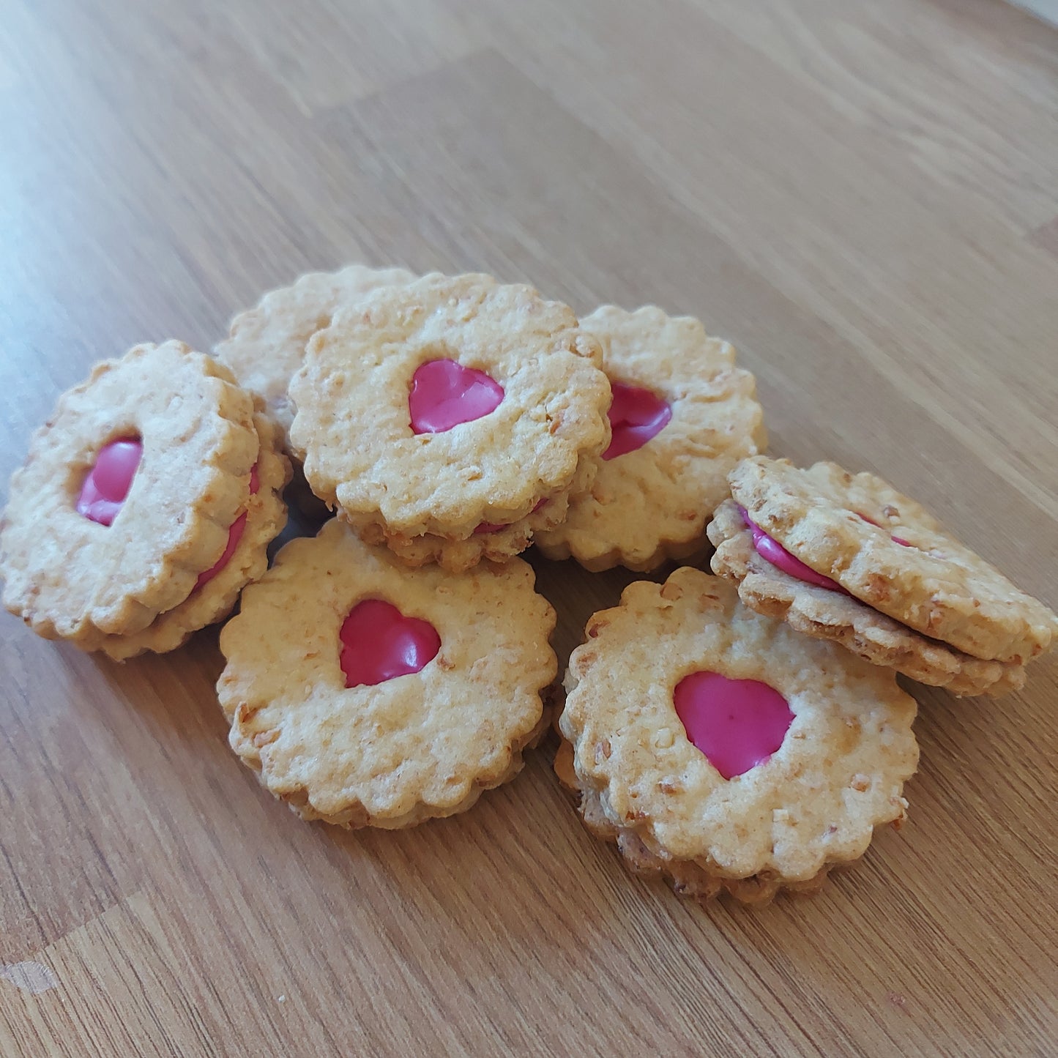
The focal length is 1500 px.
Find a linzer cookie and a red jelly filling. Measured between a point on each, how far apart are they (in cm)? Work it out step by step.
Linzer cookie: pixel (730, 742), depth ≈ 24.7 cm
Red jelly filling: pixel (732, 720), depth ≈ 24.9 cm
Difference in the image plane ≈ 0.3 cm
Depth difference = 24.9 − 24.7 = 0.2 cm
Total distance = √(difference in the image plane² + depth difference²) = √(0.3² + 0.2²) = 0.4 cm
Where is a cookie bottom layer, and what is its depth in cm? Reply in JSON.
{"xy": [848, 617], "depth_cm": 23.3}
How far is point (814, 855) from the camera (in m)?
0.237
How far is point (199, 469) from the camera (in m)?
0.257
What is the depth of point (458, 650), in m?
0.258
